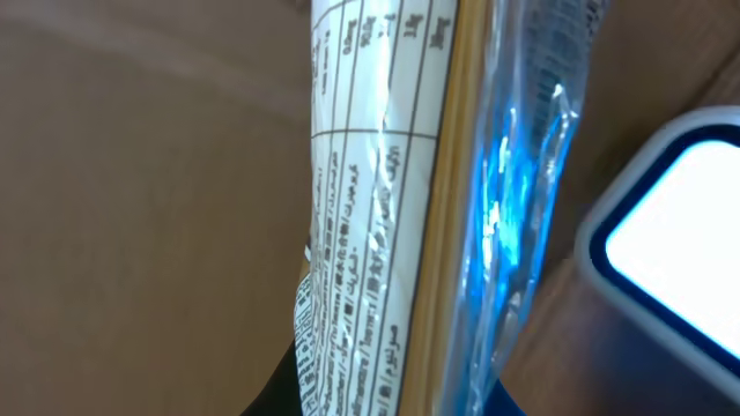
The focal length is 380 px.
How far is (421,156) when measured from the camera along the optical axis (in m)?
0.056

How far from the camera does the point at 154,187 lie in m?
0.177

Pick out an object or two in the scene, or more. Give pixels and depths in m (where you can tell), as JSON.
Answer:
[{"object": "scanner window", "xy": [682, 220]}, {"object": "close packet", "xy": [370, 231], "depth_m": 0.059}]

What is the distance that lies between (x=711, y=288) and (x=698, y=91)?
0.146 metres

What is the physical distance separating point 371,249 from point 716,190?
0.156 meters

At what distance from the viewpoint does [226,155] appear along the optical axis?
0.177 metres

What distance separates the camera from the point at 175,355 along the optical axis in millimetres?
245

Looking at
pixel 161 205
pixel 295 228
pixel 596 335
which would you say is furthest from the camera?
pixel 596 335

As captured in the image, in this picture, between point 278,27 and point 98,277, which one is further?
point 98,277

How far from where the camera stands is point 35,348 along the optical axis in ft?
0.698

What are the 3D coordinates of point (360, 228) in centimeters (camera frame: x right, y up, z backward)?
(-0.2, -0.3, -6.0)

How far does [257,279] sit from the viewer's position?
226mm

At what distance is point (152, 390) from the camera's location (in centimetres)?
26.0

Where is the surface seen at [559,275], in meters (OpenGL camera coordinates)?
(0.139, -0.049, -0.279)

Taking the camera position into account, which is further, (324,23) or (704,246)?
(704,246)

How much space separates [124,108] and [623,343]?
11.70 inches

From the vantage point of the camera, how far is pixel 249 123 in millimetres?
171

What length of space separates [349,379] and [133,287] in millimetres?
196
